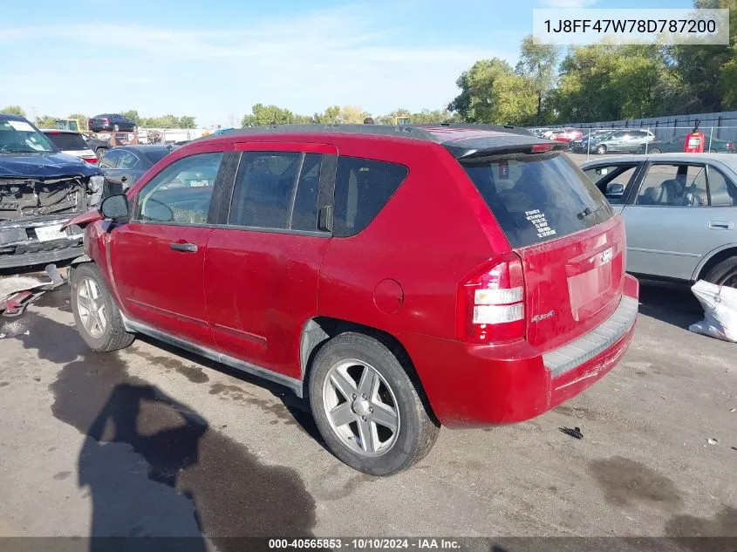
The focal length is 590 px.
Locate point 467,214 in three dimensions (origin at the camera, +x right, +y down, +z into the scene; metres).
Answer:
(0.47, -0.29, 2.80)

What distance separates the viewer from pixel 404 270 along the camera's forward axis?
2.88 metres

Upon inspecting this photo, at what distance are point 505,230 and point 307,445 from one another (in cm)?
184

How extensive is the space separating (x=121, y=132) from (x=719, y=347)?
34.8m

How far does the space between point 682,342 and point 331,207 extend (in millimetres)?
3803

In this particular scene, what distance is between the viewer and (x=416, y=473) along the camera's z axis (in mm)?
3330

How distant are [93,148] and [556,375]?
2580cm

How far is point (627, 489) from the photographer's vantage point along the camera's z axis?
315 centimetres

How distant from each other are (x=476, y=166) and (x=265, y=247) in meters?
1.33

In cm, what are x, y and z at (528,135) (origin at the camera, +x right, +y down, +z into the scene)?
(103, -90, 377)

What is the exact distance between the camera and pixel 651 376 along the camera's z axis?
181 inches

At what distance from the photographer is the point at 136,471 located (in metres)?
3.36

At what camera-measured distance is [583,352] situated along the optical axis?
10.0 ft

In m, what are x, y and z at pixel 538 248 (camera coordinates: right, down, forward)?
(0.83, -0.13, 2.86)

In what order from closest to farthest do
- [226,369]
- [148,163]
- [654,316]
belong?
[226,369] < [654,316] < [148,163]

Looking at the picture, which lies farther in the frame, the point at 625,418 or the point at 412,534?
the point at 625,418

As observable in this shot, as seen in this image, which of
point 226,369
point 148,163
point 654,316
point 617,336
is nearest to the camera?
point 617,336

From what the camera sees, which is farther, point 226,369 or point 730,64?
point 730,64

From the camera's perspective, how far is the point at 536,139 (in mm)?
3596

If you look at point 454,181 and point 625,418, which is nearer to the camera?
point 454,181

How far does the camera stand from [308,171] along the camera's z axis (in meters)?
3.46

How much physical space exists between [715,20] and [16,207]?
142 feet

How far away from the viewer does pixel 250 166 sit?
3781mm
